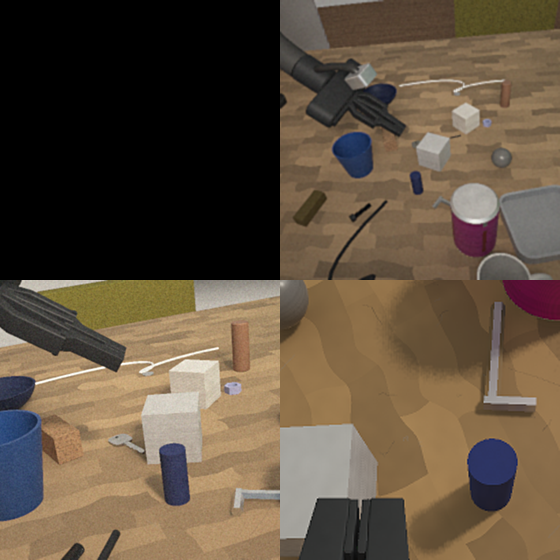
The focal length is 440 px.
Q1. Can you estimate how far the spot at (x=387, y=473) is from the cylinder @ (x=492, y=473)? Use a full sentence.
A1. The direct distance between the cylinder @ (x=492, y=473) and the spot at (x=387, y=473) works out to 3.1 inches.

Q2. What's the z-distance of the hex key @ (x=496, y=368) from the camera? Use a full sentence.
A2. The distance from the camera to the hex key @ (x=496, y=368) is 10.5 inches.

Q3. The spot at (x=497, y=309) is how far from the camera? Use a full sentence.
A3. Seen from the camera, the spot at (x=497, y=309) lies at a depth of 11.2 inches.

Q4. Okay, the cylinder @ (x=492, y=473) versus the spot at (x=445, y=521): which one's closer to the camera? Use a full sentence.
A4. For the cylinder @ (x=492, y=473) versus the spot at (x=445, y=521), closer to the camera is the cylinder @ (x=492, y=473).

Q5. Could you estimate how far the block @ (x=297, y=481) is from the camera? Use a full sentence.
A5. Along the camera's viewing axis, the block @ (x=297, y=481) is 7.9 inches out.

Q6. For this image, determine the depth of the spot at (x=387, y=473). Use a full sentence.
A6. The camera's distance to the spot at (x=387, y=473) comes out to 10.1 inches.

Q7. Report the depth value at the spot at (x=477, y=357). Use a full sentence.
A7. From the viewpoint of this photo, the spot at (x=477, y=357) is 11.1 inches away.

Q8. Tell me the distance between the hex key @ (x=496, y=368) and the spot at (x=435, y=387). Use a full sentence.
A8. The hex key @ (x=496, y=368) and the spot at (x=435, y=387) sit about 1.5 inches from each other.

